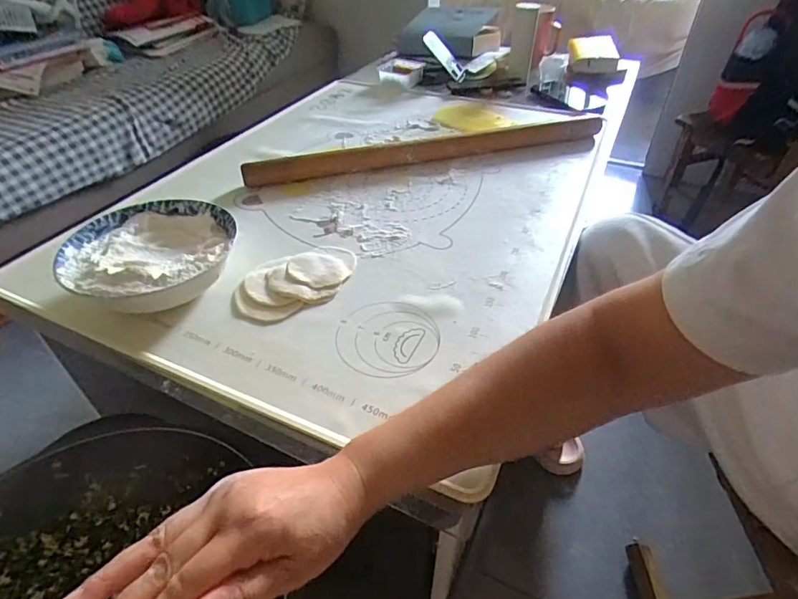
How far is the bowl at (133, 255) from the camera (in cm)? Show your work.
Edges: (52, 273), (237, 232)
Physical span ~ 17.7 cm
Apparent span = sqrt((237 - 52)**2 + (273 - 232)**2) = 189 px
Focal length ~ 470 px
Depth = focal length * physical span / apparent span = 470 * 17.7 / 189 = 44.0 cm
